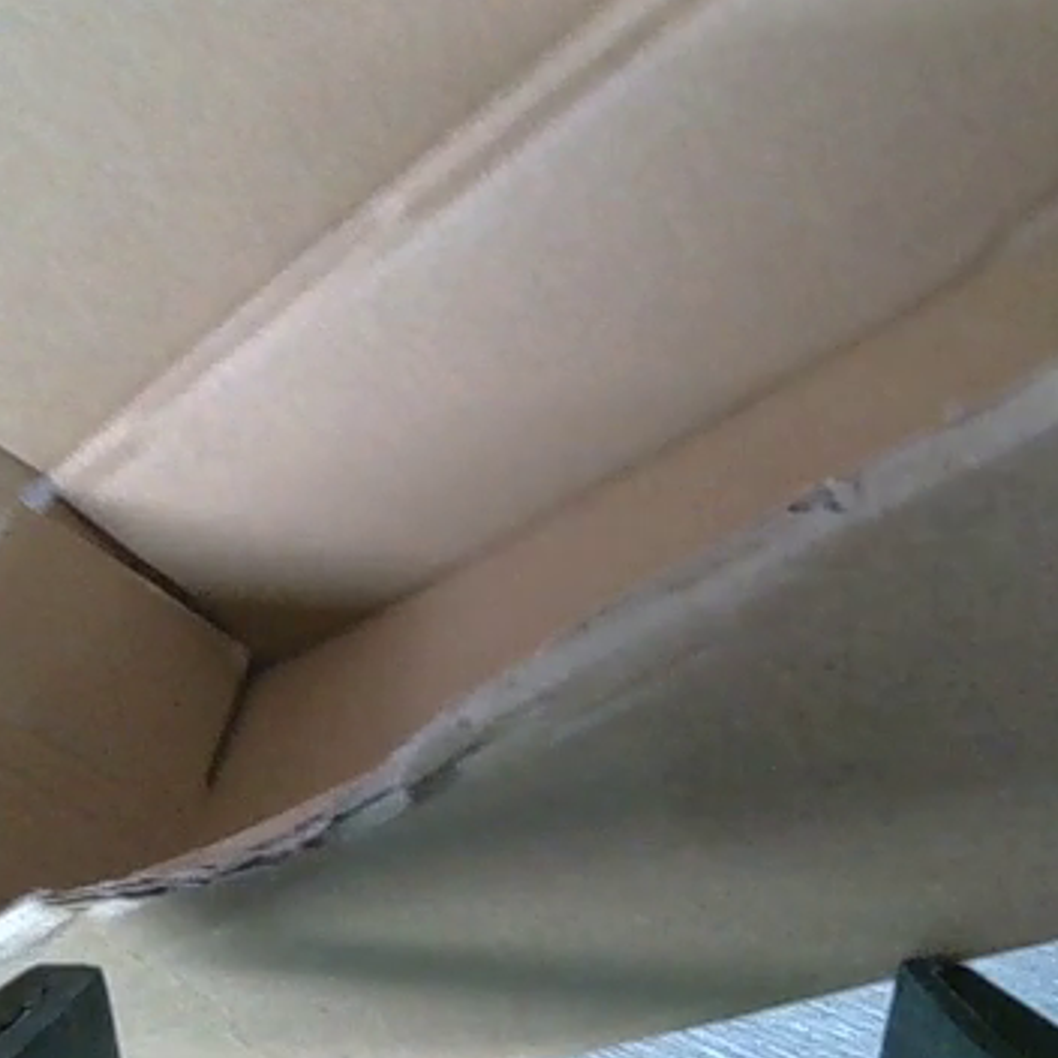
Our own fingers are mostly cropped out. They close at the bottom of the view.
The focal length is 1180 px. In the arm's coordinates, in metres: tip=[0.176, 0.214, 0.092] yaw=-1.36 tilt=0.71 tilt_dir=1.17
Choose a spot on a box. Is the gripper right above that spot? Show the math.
Box: pixel (671, 458)
Spot straight below the gripper: (540, 1010)
Offset right in the picture: about -0.022 m (measured in the arm's xy plane; from this camera angle, the point appears right of the landing spot)
Offset up in the picture: about 0.053 m
Picture right, in the arm's axes = (cos(yaw), sin(yaw)) = (cos(-1.36), sin(-1.36)) = (0.209, -0.978)
Picture up, in the arm's axes = (-sin(yaw), cos(yaw)) = (0.978, 0.209)
Move = offset right * picture right + offset up * picture up = -0.022 * (0.209, -0.978) + 0.053 * (0.978, 0.209) = (0.047, 0.033) m
New position = tip + move = (0.176, 0.214) + (0.047, 0.033) = (0.223, 0.247) m
Distance to move = sqrt(0.047^2 + 0.033^2) = 0.057 m
Lined up (within 0.02 m)? 0.057 >= 0.02, so no
